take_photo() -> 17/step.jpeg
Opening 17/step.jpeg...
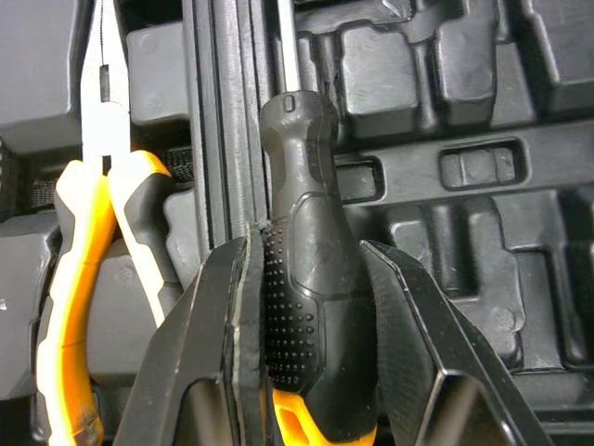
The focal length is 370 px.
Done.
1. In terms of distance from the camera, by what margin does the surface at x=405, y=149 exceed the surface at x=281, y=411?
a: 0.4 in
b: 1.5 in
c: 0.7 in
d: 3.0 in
b
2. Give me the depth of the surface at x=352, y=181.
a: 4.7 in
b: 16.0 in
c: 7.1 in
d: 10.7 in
a
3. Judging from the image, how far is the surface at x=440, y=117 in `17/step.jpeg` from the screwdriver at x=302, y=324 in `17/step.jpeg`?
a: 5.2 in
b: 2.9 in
b
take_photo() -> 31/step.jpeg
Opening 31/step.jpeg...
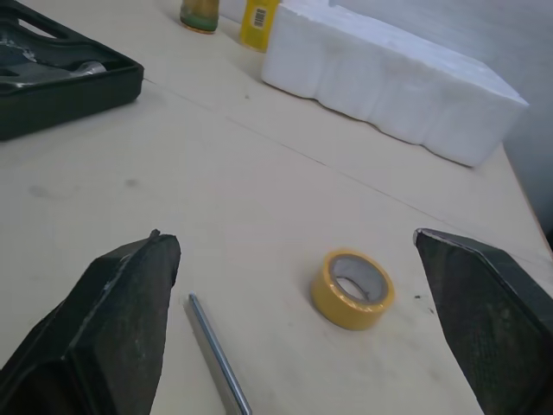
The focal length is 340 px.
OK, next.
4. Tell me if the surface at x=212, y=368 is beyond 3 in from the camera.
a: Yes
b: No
a
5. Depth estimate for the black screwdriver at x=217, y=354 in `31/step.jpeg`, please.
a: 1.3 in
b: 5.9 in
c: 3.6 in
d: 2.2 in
b
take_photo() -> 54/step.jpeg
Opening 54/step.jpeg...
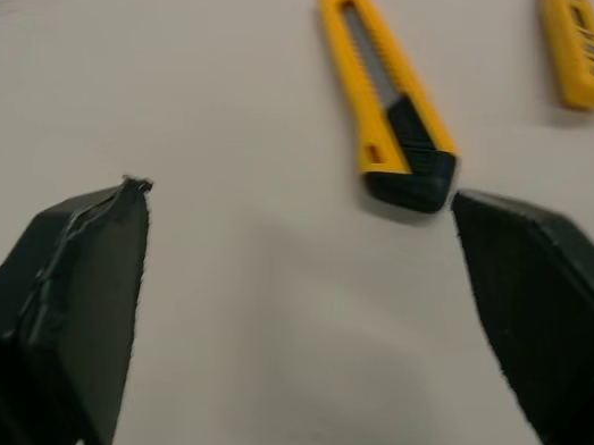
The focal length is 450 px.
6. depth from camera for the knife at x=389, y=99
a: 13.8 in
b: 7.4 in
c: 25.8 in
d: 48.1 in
b
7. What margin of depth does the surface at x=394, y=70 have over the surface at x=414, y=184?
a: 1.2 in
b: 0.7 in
a
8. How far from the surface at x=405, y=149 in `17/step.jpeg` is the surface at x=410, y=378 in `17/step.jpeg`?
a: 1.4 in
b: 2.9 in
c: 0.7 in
b
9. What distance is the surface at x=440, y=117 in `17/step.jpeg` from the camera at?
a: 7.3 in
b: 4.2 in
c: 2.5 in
b
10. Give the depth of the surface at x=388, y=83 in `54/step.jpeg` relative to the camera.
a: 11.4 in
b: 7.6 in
b
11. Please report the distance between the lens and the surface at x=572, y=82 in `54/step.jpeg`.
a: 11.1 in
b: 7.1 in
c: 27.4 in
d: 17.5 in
b
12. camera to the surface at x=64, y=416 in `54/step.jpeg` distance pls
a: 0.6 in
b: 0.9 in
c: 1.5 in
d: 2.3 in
d
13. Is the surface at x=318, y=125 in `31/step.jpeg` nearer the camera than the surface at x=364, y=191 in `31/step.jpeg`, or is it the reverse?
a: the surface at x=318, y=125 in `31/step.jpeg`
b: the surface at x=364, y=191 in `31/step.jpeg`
b
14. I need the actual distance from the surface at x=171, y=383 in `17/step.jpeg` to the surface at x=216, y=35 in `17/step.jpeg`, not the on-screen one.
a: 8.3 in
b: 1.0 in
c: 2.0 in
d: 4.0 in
d
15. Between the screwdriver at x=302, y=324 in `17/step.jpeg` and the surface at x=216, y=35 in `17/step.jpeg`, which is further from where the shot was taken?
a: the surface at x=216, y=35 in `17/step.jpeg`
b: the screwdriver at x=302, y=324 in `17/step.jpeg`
a
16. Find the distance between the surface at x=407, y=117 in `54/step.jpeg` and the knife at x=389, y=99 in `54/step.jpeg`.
0.5 in
